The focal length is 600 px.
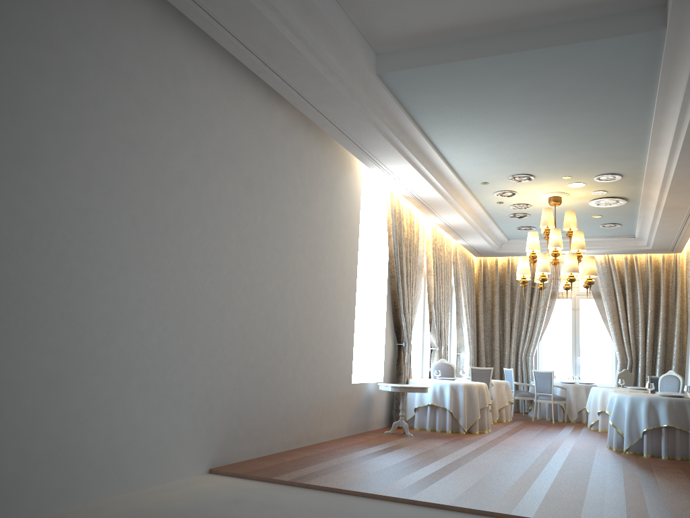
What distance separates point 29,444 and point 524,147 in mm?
7302

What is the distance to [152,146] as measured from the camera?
5205 millimetres

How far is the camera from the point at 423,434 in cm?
955

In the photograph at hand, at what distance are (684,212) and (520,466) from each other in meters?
6.48

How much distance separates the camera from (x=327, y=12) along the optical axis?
5.62 m

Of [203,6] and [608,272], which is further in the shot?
[608,272]

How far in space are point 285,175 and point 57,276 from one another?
3.51 m

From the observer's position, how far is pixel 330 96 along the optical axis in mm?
6786

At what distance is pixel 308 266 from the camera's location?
7825 millimetres

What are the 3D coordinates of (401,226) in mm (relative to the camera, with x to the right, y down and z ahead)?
(1022, -593, 10850)

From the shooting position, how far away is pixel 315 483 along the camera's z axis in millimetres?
5451

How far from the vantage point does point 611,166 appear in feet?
30.7

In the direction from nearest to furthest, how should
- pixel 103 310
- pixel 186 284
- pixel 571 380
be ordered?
1. pixel 103 310
2. pixel 186 284
3. pixel 571 380

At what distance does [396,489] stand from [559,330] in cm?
1792

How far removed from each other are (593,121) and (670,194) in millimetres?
3064

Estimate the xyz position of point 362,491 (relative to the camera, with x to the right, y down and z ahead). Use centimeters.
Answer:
(16, 203, 522)

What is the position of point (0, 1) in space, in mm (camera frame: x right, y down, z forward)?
(-2263, -1693, 3924)

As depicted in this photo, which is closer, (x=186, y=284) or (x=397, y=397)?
(x=186, y=284)

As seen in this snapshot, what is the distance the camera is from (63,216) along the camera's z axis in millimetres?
4340

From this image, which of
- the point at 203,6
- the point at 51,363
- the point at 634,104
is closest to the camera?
the point at 51,363

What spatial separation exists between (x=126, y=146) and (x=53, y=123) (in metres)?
0.70

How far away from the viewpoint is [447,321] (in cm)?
1343

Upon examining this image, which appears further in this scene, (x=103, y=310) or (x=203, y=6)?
(x=203, y=6)
